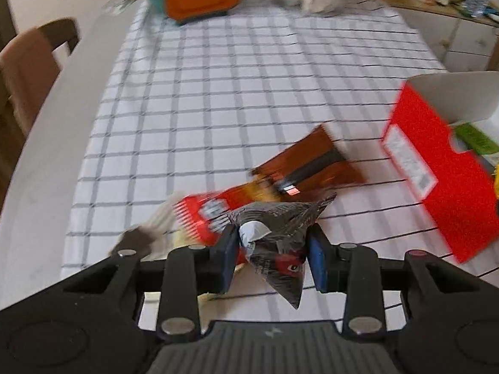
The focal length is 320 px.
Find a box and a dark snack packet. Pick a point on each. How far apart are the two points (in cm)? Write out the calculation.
Box: pixel (447, 178), depth ≈ 31.7 cm
Dark snack packet: pixel (271, 228), depth ≈ 12.6 cm
Offset across the image ≈ 19.5 cm
Depth offset = 31.7 - 12.6 = 19.1 cm
Straight-line distance = √(offset across the image² + depth offset²) = √(19.5² + 19.1²) = 27.3 cm
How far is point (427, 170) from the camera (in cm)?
34.8
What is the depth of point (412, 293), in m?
0.078
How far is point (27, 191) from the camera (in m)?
0.323
